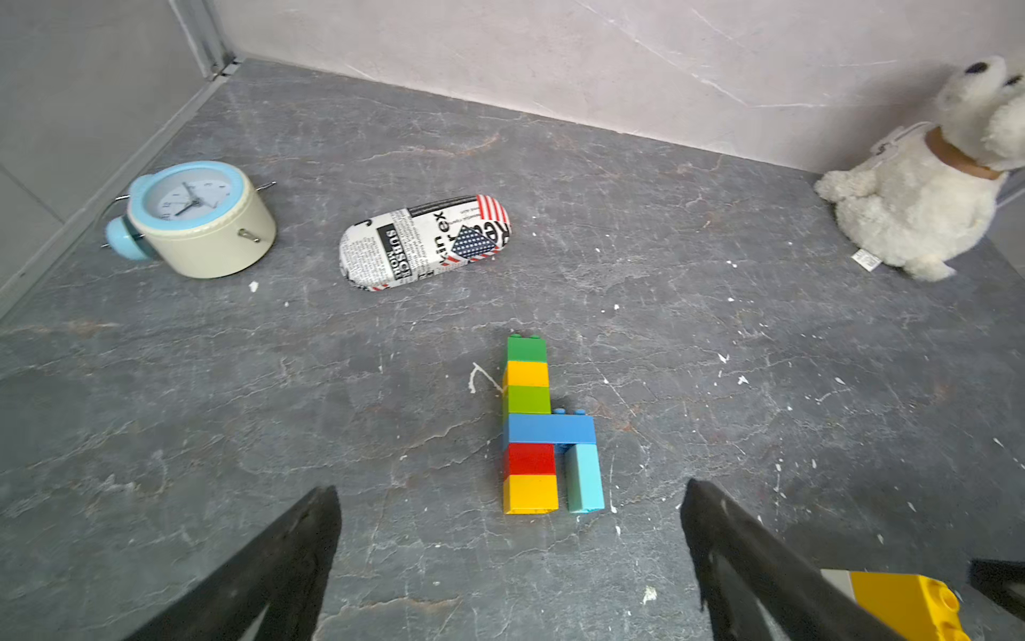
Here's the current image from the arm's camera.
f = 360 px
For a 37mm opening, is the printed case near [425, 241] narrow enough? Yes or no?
No

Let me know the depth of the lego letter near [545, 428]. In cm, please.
25.5cm

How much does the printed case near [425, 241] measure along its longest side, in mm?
159mm

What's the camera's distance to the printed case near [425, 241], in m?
0.318m

